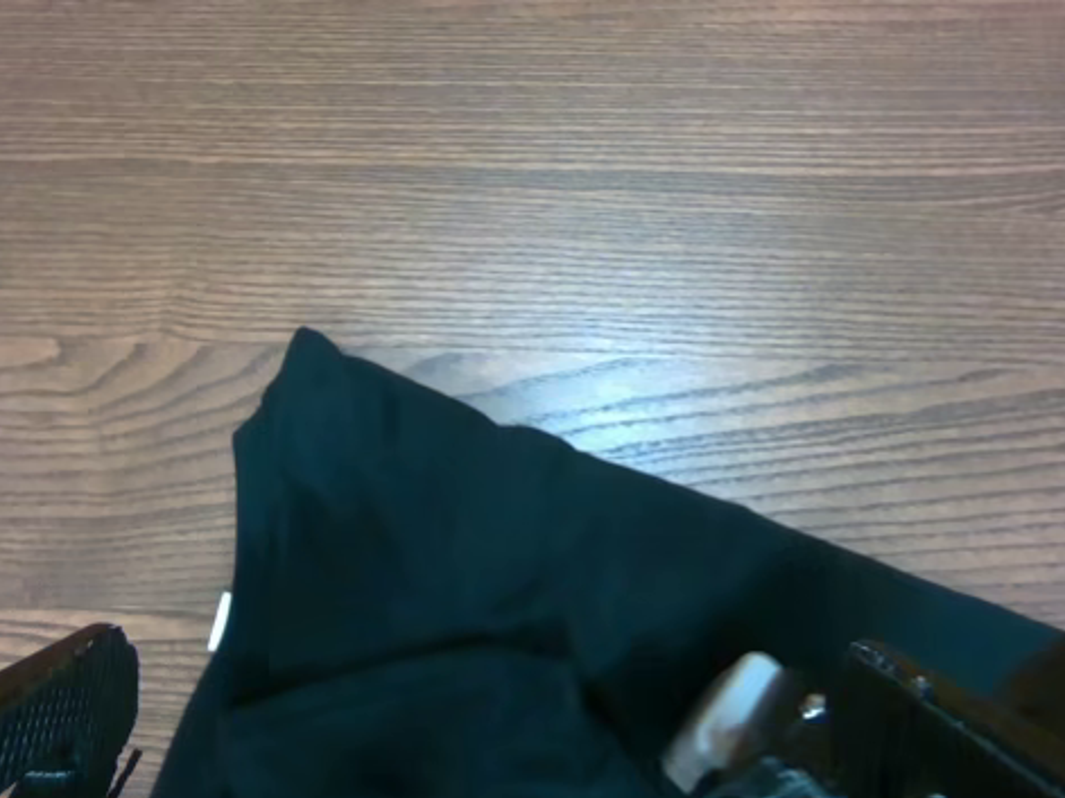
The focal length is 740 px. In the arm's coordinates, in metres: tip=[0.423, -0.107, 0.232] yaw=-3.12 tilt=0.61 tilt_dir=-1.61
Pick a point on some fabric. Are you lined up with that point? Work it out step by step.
Fabric: pixel (457, 554)
Going straight down, the gripper lands at: (465, 567)
Error right in the image ≈ -0.003 m
Error up in the image ≈ 0.005 m
Image right, in the arm's axes = (cos(yaw), sin(yaw)) = (cos(-3.12), sin(-3.12)) = (-1.000, -0.022)
Image up, in the arm's axes = (-sin(yaw), cos(yaw)) = (0.022, -1.000)
Move = error right × image right + error up × image up = -0.003 × (-1.000, -0.022) + 0.005 × (0.022, -1.000) = (0.003, -0.005) m
Goal = tip + move = (0.423, -0.107) + (0.003, -0.005) = (0.426, -0.112) m
Distance to move = √(0.003² + (-0.005)²) = 0.006 m
Lined up (within 0.02 m)? 0.006 < 0.02, so yes
